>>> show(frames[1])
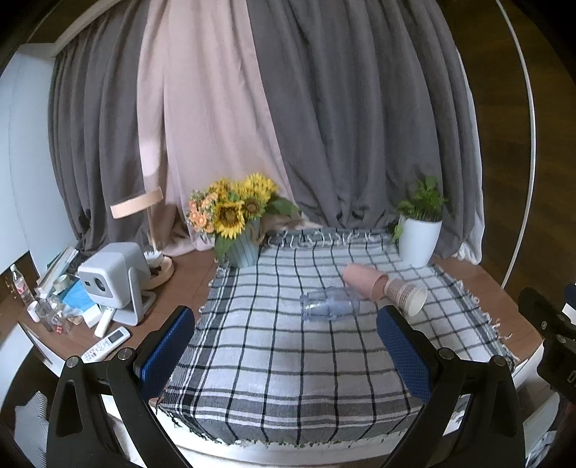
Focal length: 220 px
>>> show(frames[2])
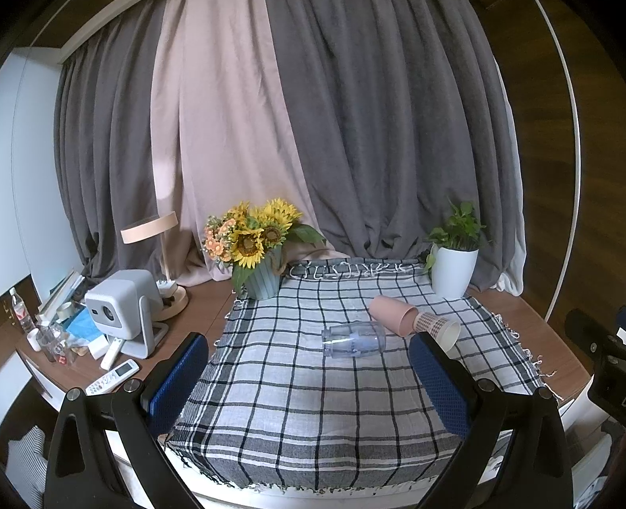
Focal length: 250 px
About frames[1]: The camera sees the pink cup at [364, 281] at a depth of 488 millimeters.
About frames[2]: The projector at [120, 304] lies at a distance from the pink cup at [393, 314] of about 583 millimeters.
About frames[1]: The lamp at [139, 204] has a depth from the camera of 498 millimeters.
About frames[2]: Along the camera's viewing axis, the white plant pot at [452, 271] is 575 millimeters out.
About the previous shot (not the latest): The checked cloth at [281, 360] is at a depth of 374 millimeters.
